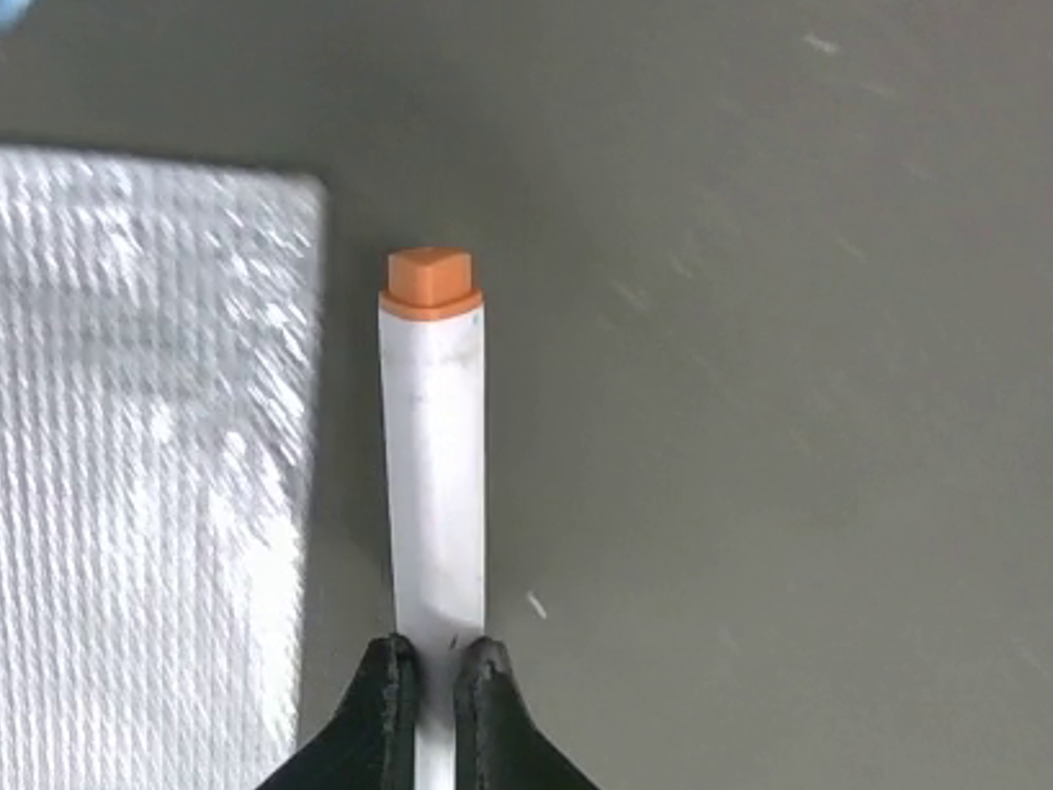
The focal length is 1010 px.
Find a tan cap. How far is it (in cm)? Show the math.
Position in the image: (428, 284)
Opposite edges: (387, 284), (472, 284)
Span in the image = 472 - 387 = 85 px
True span ≈ 1.1 cm
Depth = focal length · true span / span in the image = 1010 · 1.1 / 85 = 13.1 cm
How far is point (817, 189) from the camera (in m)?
0.13
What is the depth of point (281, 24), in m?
0.13
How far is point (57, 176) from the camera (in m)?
0.13
